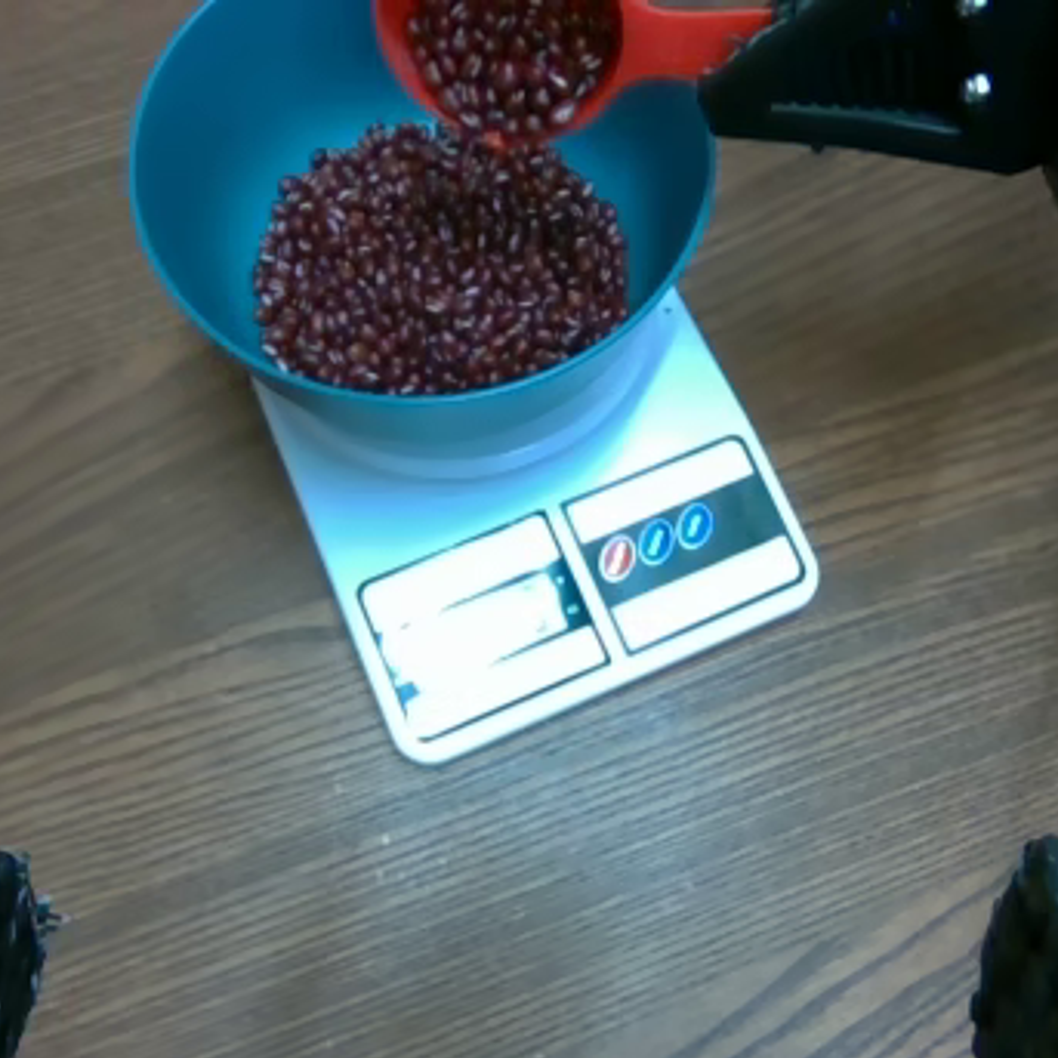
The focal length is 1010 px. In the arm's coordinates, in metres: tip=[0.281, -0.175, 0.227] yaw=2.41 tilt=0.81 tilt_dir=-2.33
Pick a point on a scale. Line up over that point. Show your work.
Scale: pixel (587, 587)
Spot straight below the gripper: (500, 924)
Offset right in the image ≈ 0.027 m
Offset up in the image ≈ 0.105 m
Image right, in the arm's axes = (cos(yaw), sin(yaw)) = (cos(2.41), sin(2.41)) = (-0.744, 0.668)
Image up, in the arm's axes = (-sin(yaw), cos(yaw)) = (-0.668, -0.744)
Move = offset right × image right + offset up × image up = 0.027 × (-0.744, 0.668) + 0.105 × (-0.668, -0.744) = (-0.090, -0.060) m
Target = tip + move = (0.281, -0.175) + (-0.090, -0.060) = (0.191, -0.235) m
Distance to move = √((-0.090)² + (-0.060)²) = 0.108 m
Lined up before the move (within 0.02 m)? 0.108 ≥ 0.02, so no
